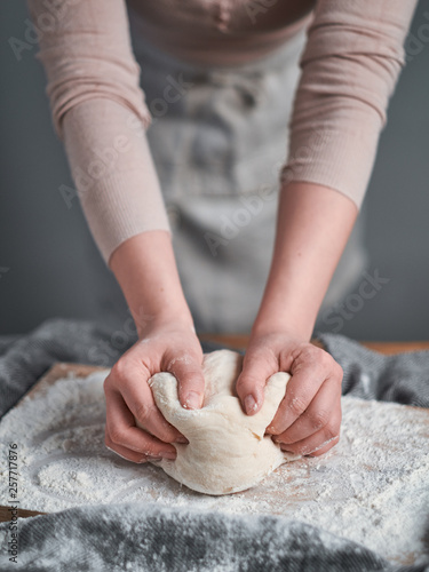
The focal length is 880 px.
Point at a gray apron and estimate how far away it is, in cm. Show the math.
Pixel: (225, 174)
Edge pixels: (132, 12), (248, 330)
Size in the image = √((248 - 132)² + (330 - 12)²) = 338 px
Physical size ≈ 57.1 cm
Distance = focal length × physical size / size in the image = 880 × 57.1 / 338 = 148.7 cm
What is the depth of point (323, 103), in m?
1.14
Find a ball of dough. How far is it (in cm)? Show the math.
Pixel: (221, 429)
Edge pixels: (205, 355), (233, 492)
Size in the image = √((233 - 205)² + (492 - 355)²) = 140 px
Physical size ≈ 15.4 cm
Distance = focal length × physical size / size in the image = 880 × 15.4 / 140 = 96.8 cm
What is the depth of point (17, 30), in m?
1.85
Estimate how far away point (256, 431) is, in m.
0.97
